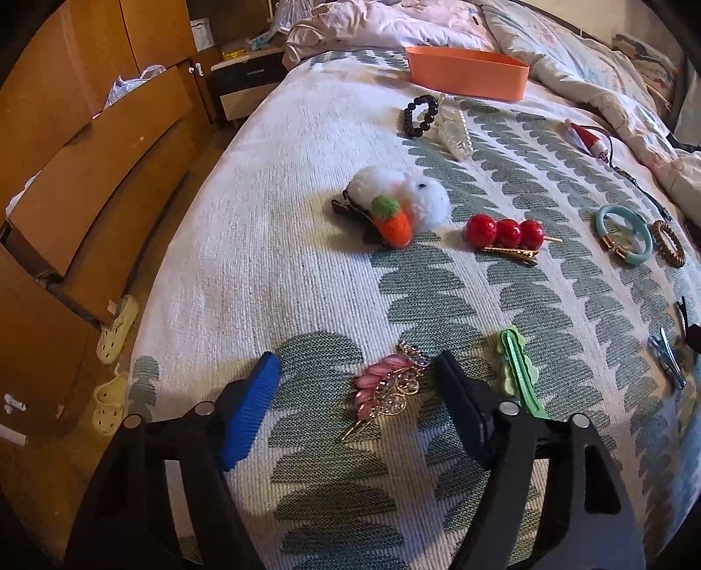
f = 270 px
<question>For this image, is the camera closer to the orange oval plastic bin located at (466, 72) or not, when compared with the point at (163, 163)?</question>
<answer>yes</answer>
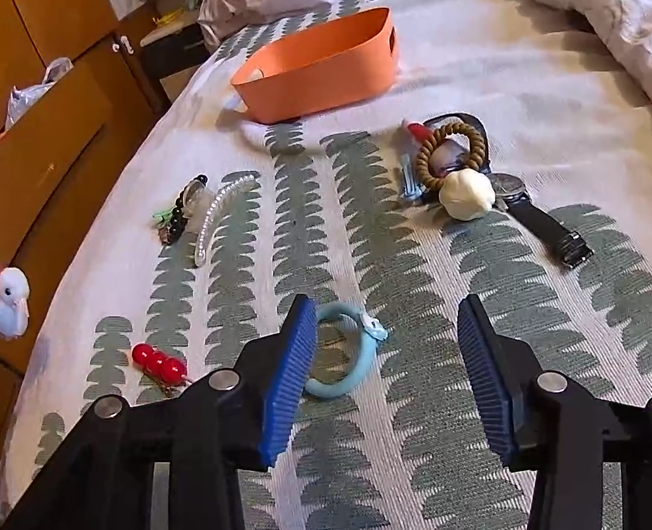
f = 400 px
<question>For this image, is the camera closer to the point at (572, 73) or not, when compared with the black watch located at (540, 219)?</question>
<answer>no</answer>
